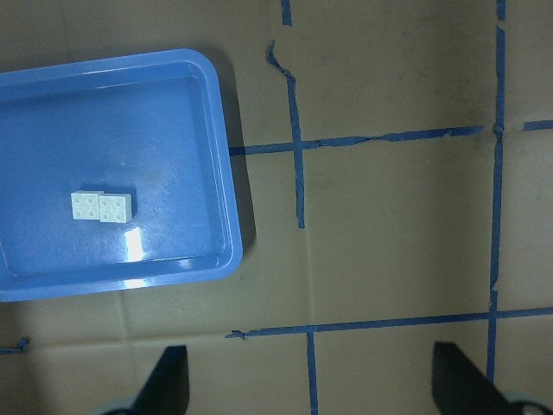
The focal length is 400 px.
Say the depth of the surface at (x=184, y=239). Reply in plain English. In this image, the depth of the surface at (x=184, y=239) is roughly 50.3 cm.
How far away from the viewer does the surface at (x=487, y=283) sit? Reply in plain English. The depth of the surface at (x=487, y=283) is 50.8 cm.
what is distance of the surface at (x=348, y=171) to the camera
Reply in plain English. The range from the camera to the surface at (x=348, y=171) is 48.0 cm.
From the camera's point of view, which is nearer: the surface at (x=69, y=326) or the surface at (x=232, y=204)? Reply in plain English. Out of the surface at (x=69, y=326) and the surface at (x=232, y=204), closest to the camera is the surface at (x=232, y=204).
